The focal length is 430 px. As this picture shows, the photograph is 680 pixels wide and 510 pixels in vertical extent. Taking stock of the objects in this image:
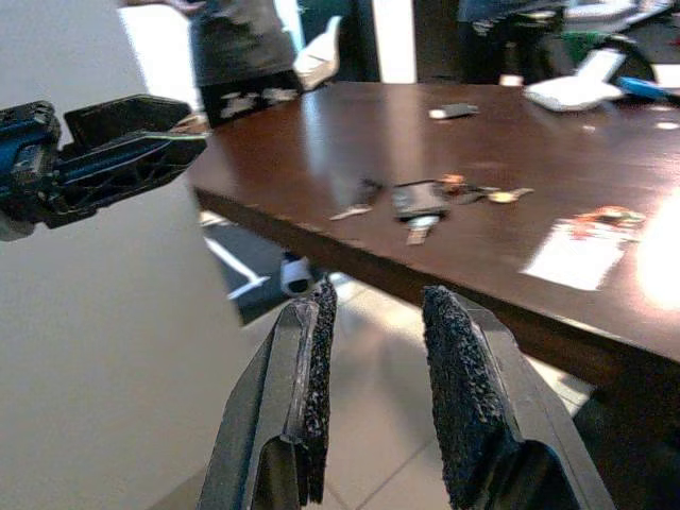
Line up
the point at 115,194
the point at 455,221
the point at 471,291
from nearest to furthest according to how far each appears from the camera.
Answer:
the point at 115,194 → the point at 471,291 → the point at 455,221

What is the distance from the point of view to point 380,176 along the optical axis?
24.44 inches

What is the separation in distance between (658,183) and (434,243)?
25.1cm

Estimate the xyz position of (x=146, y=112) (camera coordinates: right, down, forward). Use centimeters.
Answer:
(-12.8, -9.0, 28.5)

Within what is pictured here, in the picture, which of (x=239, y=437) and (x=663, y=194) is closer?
(x=239, y=437)

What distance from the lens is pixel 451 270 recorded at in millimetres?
391

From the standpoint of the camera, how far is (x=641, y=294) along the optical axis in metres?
0.320

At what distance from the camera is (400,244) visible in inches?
17.66

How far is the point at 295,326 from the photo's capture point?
3.46 inches

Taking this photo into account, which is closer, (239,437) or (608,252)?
(239,437)

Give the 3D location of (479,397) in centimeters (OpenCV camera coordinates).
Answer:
(2.4, 2.5, 7.4)

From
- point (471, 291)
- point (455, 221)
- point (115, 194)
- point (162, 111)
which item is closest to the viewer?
point (115, 194)

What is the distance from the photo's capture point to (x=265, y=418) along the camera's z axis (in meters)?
0.070

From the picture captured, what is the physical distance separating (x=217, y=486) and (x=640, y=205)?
1.592 ft

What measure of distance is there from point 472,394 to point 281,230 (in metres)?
0.507

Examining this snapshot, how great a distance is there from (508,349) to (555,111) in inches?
31.76

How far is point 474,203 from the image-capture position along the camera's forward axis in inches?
19.59

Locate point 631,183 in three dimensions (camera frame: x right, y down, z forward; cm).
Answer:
(31.7, -7.2, 47.0)

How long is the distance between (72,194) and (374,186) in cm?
42.1

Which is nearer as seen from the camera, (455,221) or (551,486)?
(551,486)

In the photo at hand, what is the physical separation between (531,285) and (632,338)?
0.081 metres

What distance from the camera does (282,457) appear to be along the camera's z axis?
70mm

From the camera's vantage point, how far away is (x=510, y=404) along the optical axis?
71 millimetres
